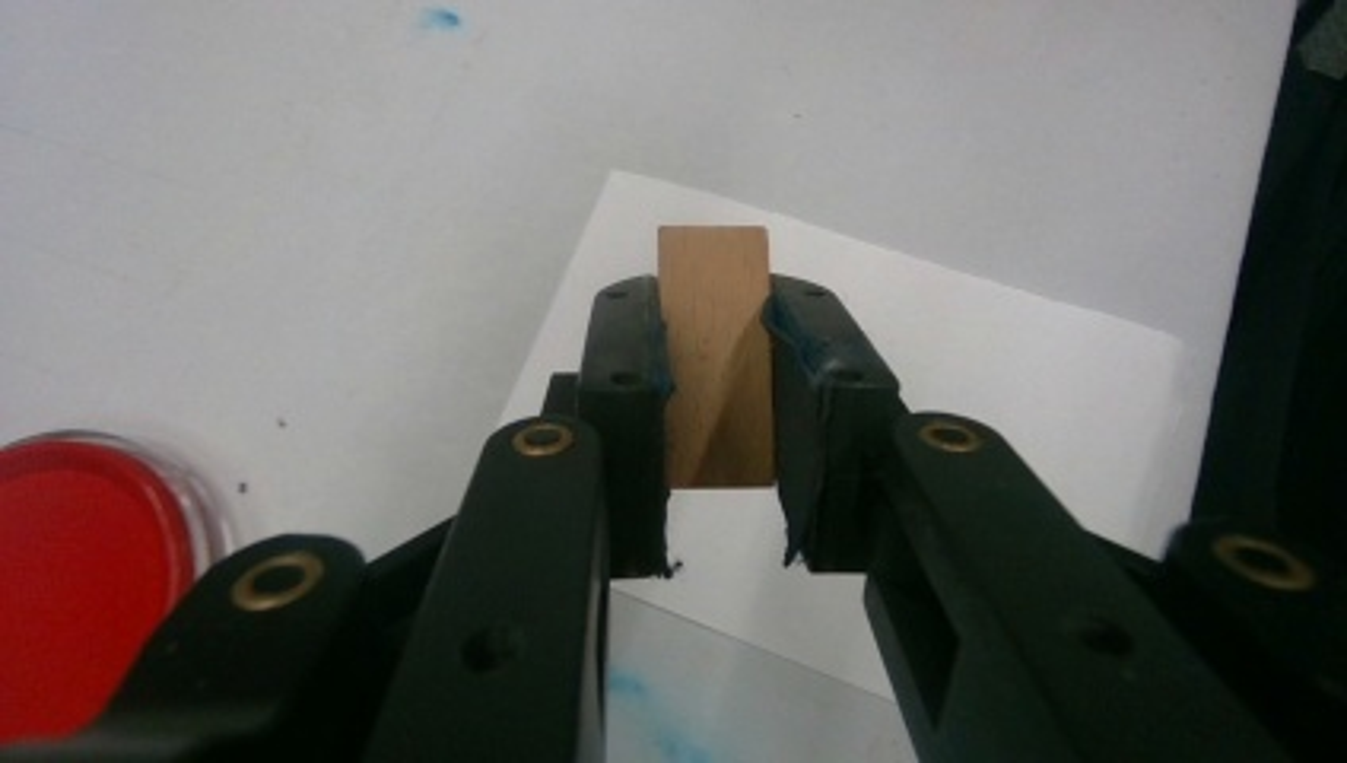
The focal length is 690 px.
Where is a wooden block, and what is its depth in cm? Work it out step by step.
Location: (713, 259)
Opposite edges: (712, 225), (720, 486)
Size in the image = sqrt((720 - 712)^2 + (486 - 225)^2) = 261 px
True size: about 3.9 cm
Distance = focal length * true size / size in the image = 690 * 3.9 / 261 = 10.3 cm
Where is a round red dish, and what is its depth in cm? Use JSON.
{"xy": [96, 538], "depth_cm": 15.9}
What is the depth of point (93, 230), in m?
0.194
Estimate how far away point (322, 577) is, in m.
0.061
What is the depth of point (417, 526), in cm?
16.8
